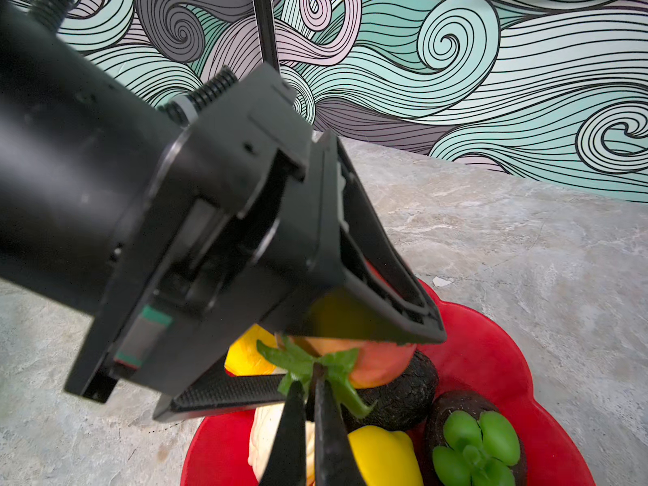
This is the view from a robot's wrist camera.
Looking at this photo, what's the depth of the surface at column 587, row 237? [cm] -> 39.1cm
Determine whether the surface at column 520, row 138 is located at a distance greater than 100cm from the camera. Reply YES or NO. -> NO
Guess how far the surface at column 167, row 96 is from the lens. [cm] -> 56.7cm
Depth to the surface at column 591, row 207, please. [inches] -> 17.2in
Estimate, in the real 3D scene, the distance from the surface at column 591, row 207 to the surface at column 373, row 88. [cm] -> 44.2cm
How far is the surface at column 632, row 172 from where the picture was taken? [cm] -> 44.8cm
